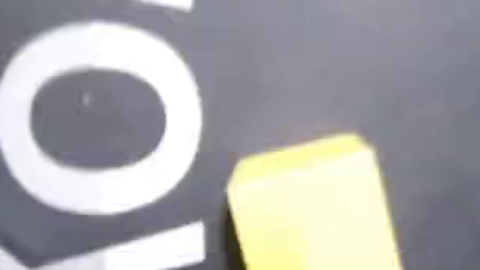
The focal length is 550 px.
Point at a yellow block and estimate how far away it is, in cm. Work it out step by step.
Position in the image: (310, 210)
Edges: (240, 245), (388, 209)
Size in the image = sqrt((388 - 240)**2 + (245 - 209)**2) = 152 px
Physical size ~ 2.9 cm
Distance from the camera = focal length * physical size / size in the image = 550 * 2.9 / 152 = 10.5 cm
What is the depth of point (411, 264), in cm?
13.0
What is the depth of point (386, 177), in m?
0.128
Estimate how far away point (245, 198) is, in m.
0.104
